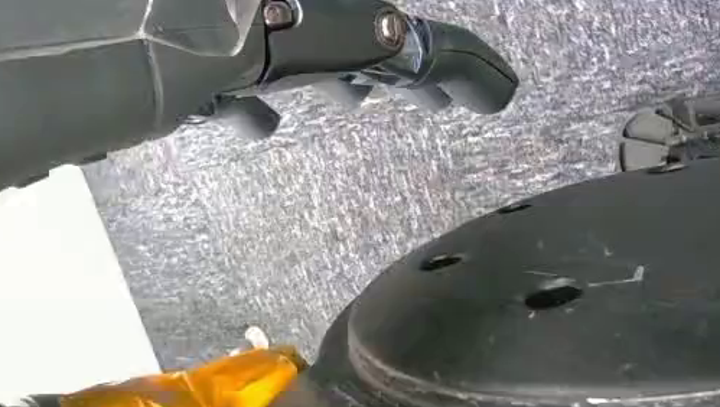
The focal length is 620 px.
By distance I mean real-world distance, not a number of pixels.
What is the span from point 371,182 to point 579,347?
84.0 cm

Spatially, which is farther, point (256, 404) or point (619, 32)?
point (619, 32)

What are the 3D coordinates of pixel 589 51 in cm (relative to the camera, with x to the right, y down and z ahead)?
(23.2, -15.3, 64.2)

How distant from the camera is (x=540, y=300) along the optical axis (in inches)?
3.41

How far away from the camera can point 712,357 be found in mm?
64

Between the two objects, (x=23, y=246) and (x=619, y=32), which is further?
(x=23, y=246)

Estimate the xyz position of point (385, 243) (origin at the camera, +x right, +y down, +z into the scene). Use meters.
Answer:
(0.039, 0.061, 0.932)

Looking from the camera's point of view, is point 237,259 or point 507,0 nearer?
point 507,0

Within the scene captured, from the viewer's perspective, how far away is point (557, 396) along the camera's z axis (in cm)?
6.9

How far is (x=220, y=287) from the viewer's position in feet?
4.159

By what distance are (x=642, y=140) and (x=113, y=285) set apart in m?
1.241

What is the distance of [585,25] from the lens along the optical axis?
0.636 meters

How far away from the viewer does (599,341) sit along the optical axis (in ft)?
0.239

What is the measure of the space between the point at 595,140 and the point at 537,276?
621 mm

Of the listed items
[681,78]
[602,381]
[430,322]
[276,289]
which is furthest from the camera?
[276,289]

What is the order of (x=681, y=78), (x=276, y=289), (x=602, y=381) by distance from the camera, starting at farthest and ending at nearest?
(x=276, y=289) → (x=681, y=78) → (x=602, y=381)

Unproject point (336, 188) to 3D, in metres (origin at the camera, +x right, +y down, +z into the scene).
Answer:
(-0.036, -0.022, 0.967)

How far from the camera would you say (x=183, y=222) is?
50.85 inches

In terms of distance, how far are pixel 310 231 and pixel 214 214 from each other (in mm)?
272

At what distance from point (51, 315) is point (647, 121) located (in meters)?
1.240

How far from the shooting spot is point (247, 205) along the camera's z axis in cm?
113.6

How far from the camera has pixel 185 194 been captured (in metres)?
1.260

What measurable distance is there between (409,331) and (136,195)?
137.9 centimetres
